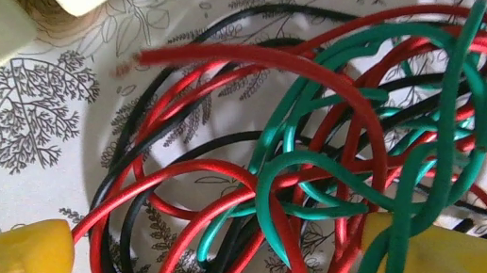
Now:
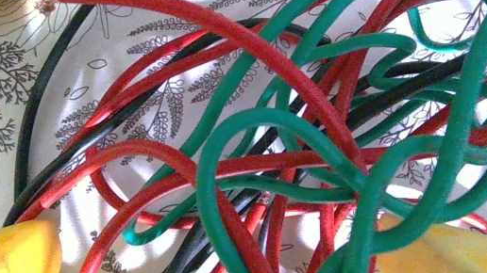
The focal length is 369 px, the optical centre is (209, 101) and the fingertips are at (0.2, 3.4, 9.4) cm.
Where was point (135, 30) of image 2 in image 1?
[171, 39]
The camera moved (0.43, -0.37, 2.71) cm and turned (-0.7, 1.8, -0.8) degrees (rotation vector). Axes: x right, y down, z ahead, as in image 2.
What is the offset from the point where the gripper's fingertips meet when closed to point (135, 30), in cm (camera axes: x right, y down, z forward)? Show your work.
Match in image 1: (171, 39)
Lens distortion: small
With the camera's turn undone = (171, 39) rotated by (0.7, -1.8, 0.8) degrees = (160, 34)
Parallax in x = 160 - 135 = 25 px
Pixels from centre = 160 - 209 = -49 px
Depth = (focal length * move right - pixels from centre * move ahead) / parallax = (369 * 0.43 - (-49) * 2.71) / 25 = (158.67 - (-132.79)) / 25 = 291.46 / 25 = 11.7 cm
Right of the camera = (x - centre x) * depth / focal length = (135 - 209) * 11.7 / 369 = -2.3 cm
Down from the camera = (y - centre y) * depth / focal length = (30 - 101) * 11.7 / 369 = -2.3 cm
From the fingertips = (right, down, depth) - fingertips = (-2.3, -2.3, 11.7) - (0.2, 3.4, 9.4) = (-2.5, -5.7, 2.3) cm
Would the fingertips close on that exact spot? no
